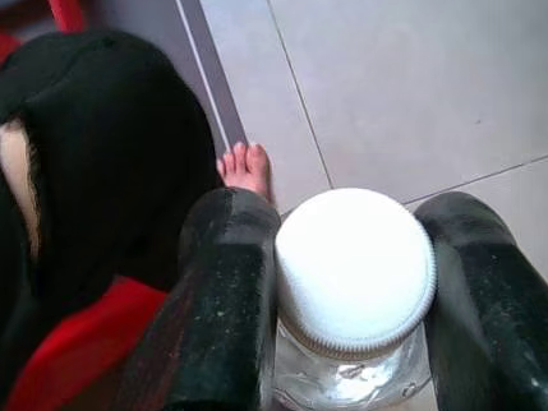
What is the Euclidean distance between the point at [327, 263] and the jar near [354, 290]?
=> About 6 mm, straight-line.
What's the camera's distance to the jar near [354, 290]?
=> About 78 mm.
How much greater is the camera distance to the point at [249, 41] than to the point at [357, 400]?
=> That's about 599 mm.
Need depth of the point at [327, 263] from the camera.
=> About 80 mm.
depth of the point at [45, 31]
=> About 734 mm from the camera.
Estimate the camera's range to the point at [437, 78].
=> Maybe 648 mm.
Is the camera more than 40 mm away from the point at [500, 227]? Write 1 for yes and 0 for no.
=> 1
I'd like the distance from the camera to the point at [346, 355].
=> Roughly 80 mm from the viewpoint.
